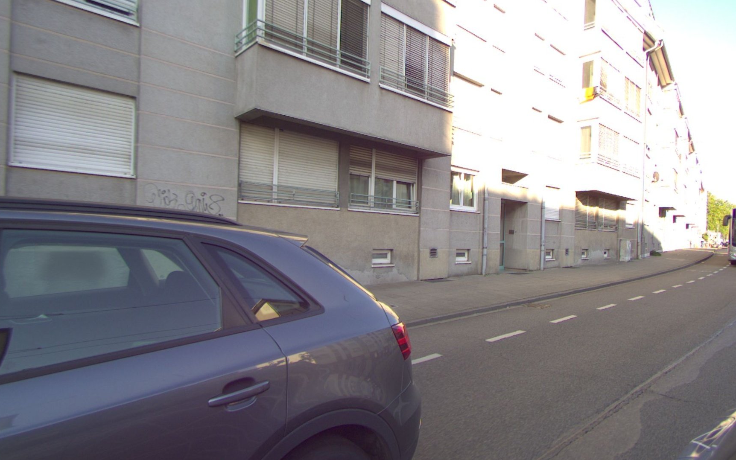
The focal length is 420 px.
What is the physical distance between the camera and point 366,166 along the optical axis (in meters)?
10.6

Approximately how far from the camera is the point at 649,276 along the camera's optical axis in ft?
48.9

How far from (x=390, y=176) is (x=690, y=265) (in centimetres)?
1813

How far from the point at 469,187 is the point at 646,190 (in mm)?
16643

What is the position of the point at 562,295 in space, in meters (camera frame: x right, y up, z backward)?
(4.71, -1.53, -10.26)

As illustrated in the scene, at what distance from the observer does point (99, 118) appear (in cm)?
683

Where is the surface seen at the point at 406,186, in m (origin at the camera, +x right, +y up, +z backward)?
(1.08, 1.19, -11.95)

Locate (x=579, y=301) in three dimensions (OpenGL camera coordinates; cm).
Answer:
(466, -151, -934)

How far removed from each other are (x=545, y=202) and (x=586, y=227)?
14.4ft

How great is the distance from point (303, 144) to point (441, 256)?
536 centimetres

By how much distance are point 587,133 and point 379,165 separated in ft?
40.2

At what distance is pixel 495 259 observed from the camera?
1429 cm

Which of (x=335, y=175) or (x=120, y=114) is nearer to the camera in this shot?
(x=120, y=114)

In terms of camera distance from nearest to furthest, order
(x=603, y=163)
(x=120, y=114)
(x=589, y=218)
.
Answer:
(x=120, y=114) < (x=603, y=163) < (x=589, y=218)

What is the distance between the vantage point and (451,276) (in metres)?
12.6

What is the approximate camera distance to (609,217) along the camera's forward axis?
70.1 feet

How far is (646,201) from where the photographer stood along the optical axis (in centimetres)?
2466

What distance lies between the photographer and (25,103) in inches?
244

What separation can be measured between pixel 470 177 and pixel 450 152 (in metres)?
3.01

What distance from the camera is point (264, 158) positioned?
346 inches

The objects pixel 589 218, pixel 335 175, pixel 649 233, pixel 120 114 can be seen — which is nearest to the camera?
pixel 120 114

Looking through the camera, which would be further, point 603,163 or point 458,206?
point 603,163
